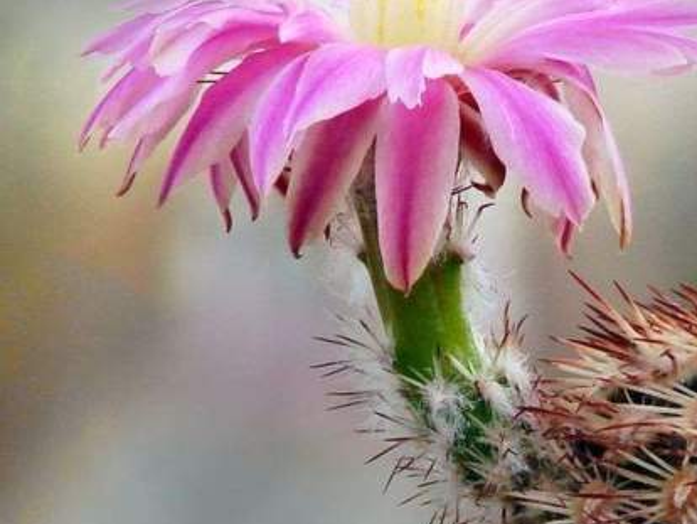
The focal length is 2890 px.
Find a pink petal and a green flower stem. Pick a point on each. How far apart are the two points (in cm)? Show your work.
Pink petal: at (615, 49), depth ≈ 26.4 cm
Green flower stem: at (428, 334), depth ≈ 27.3 cm
Gap in the image plane ≈ 3.1 cm
Depth gap = 27.3 − 26.4 = 0.9 cm
Distance = √(gap in the image plane² + depth gap²) = √(3.1² + 0.9²) = 3.2 cm
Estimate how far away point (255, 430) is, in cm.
32.7
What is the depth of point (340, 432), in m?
0.328
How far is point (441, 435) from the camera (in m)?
0.274
